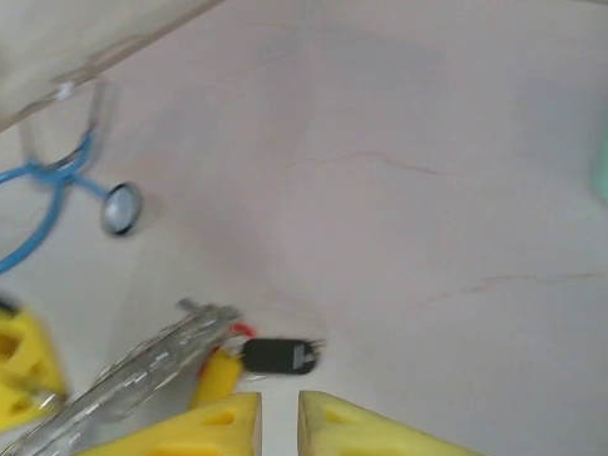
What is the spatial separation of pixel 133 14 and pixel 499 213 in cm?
58.4

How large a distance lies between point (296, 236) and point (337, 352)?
10.4cm

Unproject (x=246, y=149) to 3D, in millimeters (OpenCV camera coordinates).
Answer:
(-54, -72, 456)

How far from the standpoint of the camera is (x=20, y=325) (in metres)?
0.169

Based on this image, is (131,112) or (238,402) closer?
(238,402)

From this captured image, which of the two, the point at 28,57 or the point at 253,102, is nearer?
the point at 253,102

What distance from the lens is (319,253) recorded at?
35.5cm

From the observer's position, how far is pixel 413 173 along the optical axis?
0.393 meters

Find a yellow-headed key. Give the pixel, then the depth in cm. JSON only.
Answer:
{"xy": [214, 376], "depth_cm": 29.3}

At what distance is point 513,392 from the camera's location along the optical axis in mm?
264

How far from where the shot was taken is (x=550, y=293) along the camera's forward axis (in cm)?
30.0

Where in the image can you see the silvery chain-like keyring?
(113, 406)

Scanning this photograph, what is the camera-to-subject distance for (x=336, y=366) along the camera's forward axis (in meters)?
0.293

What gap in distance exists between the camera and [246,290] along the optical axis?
345 millimetres

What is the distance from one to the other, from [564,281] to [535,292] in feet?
0.062

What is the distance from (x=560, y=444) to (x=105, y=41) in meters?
0.695

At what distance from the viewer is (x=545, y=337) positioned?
11.10 inches

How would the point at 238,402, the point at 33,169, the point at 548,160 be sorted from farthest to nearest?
the point at 33,169, the point at 548,160, the point at 238,402

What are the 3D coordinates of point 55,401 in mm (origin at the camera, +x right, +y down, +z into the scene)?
(-89, 62, 169)

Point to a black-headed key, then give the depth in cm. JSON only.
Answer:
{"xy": [282, 355], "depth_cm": 29.7}
